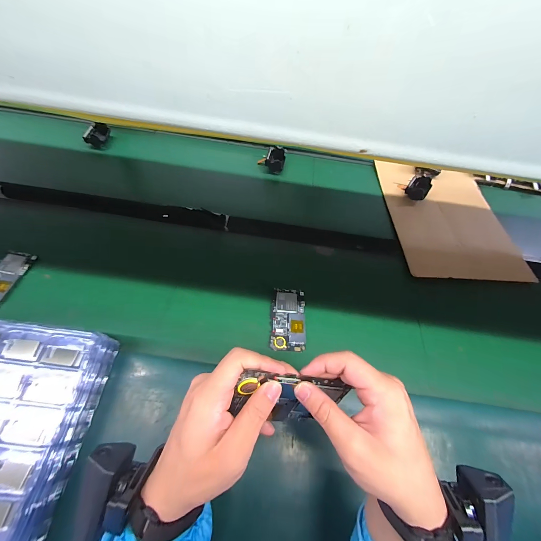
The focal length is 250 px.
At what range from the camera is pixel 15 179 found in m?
0.731

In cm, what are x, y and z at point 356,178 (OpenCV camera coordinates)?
(25.2, -26.9, 74.3)

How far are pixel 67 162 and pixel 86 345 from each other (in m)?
0.733

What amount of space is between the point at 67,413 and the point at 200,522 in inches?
8.93

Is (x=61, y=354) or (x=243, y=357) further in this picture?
(x=61, y=354)

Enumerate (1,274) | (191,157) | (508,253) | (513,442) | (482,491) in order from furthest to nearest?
(191,157) > (508,253) > (1,274) > (513,442) > (482,491)

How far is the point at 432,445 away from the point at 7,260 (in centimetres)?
85.1

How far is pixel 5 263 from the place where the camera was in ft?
1.671

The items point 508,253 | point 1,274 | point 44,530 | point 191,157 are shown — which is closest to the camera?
point 44,530

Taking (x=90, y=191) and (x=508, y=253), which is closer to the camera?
(x=508, y=253)

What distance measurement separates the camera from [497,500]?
0.194 meters

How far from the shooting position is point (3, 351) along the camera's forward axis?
1.194ft

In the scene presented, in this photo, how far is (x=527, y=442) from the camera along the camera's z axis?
1.342 ft

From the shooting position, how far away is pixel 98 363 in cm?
38.3

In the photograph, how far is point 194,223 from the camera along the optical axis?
2.031 ft

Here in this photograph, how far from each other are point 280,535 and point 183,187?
0.848 meters

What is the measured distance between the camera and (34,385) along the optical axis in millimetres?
347

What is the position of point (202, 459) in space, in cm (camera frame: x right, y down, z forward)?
(-5.1, 14.0, 18.9)

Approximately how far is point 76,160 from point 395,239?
3.254 feet

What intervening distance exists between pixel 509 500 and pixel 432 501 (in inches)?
2.34

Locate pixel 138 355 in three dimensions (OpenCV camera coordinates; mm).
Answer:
(-223, 143, 430)

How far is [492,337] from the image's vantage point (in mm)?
537
